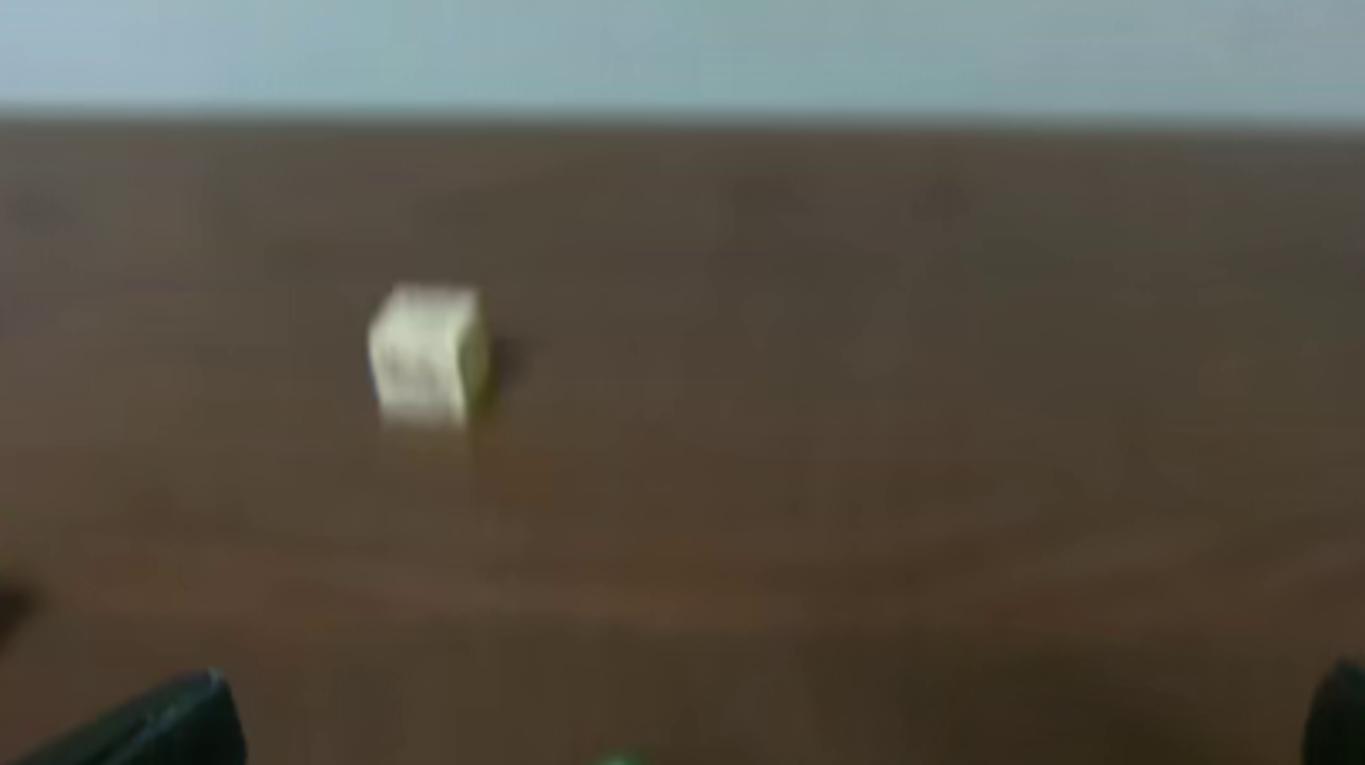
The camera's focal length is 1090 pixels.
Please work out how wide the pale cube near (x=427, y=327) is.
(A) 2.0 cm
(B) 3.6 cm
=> B
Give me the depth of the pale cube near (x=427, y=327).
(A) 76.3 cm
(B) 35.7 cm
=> B
